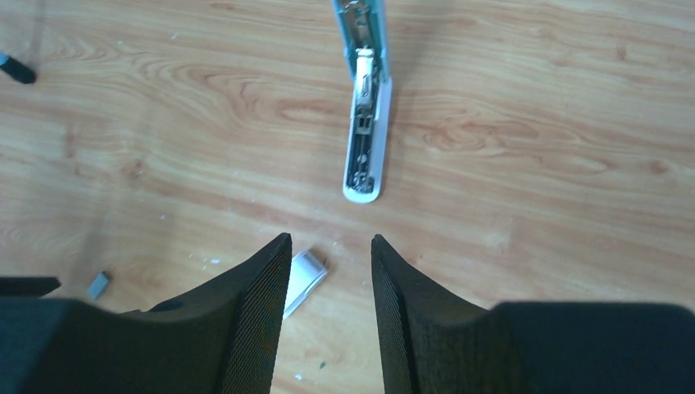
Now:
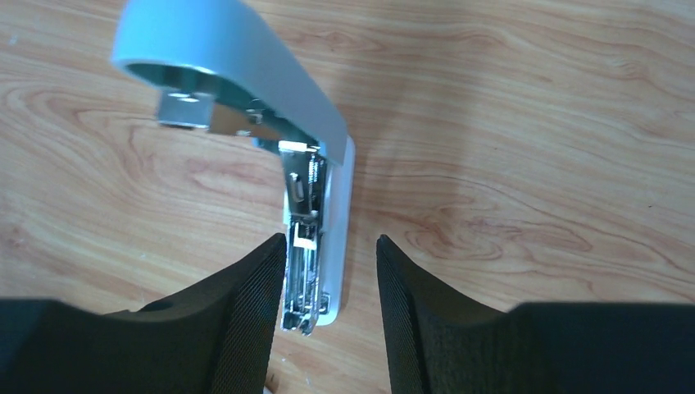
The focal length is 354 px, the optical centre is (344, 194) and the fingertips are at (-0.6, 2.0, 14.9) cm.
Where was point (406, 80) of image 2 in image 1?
[423, 44]
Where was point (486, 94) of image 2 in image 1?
[468, 50]
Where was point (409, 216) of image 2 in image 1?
[426, 124]
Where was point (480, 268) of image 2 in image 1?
[472, 155]
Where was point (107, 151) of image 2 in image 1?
[223, 100]
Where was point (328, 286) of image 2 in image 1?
[373, 173]
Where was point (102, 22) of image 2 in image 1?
[240, 23]
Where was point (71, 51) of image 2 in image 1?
[213, 40]
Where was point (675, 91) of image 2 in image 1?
[567, 42]
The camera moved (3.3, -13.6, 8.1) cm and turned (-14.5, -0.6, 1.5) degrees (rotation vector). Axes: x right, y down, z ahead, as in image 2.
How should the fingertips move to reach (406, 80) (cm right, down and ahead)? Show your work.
In image 1: (423, 44)
Lens distortion: small
Corrected for the turn = (423, 44) rotated by (14.5, 0.6, -1.5) degrees = (434, -80)
Parallax in y = -80 - 80 = -160 px
Pixels from centre = -80 - 194 = -274 px
Depth = (focal length × move down - pixels from centre × move ahead) / parallax = (354 × (-13.6) - (-274) × 8.1) / (-160) = (-4814.4 - (-2219.4)) / (-160) = -2595 / (-160) = 16.2 cm
Right of the camera = (x - centre x) × depth / focal length = (406 - 344) × 16.2 / 354 = 2.8 cm
Down from the camera = (y - centre y) × depth / focal length = (80 - 194) × 16.2 / 354 = -5.2 cm
Offset = (right, down, depth) - fingertips = (2.8, -5.2, 16.2) - (-0.6, 2.0, 14.9) = (3.4, -7.2, 1.3) cm
Would closing now pinch that exact spot? no
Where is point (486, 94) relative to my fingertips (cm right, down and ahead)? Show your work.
In image 1: (468, 50)
Lens distortion: small
Corrected for the turn = (468, 50) rotated by (14.5, 0.6, -1.5) degrees = (486, -74)
Parallax in y = -74 - 94 = -168 px
Pixels from centre = -74 - 194 = -268 px
Depth = (focal length × move down - pixels from centre × move ahead) / parallax = (354 × (-13.6) - (-268) × 8.1) / (-168) = (-4814.4 - (-2170.8)) / (-168) = -2643.6 / (-168) = 15.7 cm
Right of the camera = (x - centre x) × depth / focal length = (486 - 344) × 15.7 / 354 = 6.3 cm
Down from the camera = (y - centre y) × depth / focal length = (94 - 194) × 15.7 / 354 = -4.4 cm
Offset = (right, down, depth) - fingertips = (6.3, -4.4, 15.7) - (-0.6, 2.0, 14.9) = (6.9, -6.4, 0.8) cm
Would closing now pinch that exact spot? no
